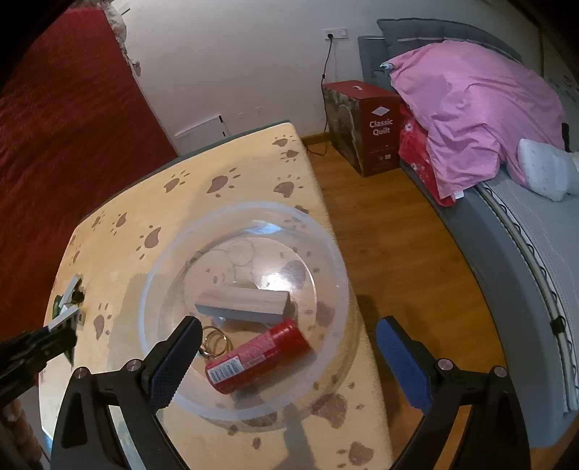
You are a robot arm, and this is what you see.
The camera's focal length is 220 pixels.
The 3D distance between pixel column 164, row 227 and pixel column 158, row 194 comes to 11.9cm.
Out of pixel column 239, row 282 and pixel column 310, row 419, the one further from the camera is pixel column 239, row 282.
The distance between the lens and pixel column 158, row 194 is 38.5cm.
Comparing pixel column 468, row 178 with pixel column 367, row 349, the nearer to the camera is pixel column 367, row 349.
